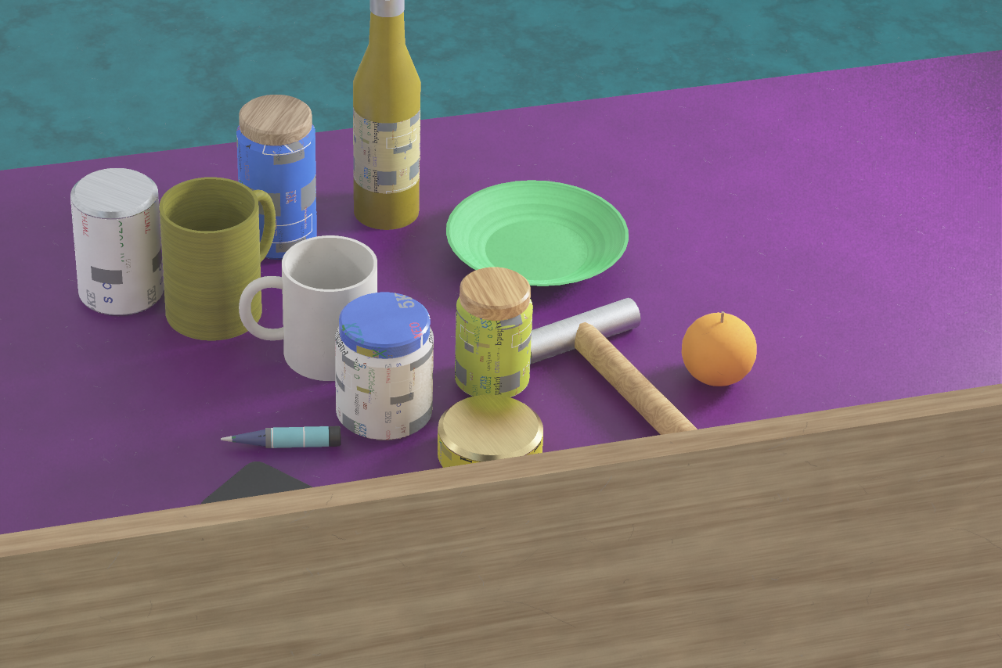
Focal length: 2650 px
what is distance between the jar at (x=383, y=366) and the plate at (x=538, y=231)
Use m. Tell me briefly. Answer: Around 0.34 meters.
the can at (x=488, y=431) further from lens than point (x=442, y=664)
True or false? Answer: true
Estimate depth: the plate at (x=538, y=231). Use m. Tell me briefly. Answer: About 2.40 meters.
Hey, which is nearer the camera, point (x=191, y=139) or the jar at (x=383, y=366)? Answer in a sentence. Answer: Pretty sure it's the jar at (x=383, y=366).
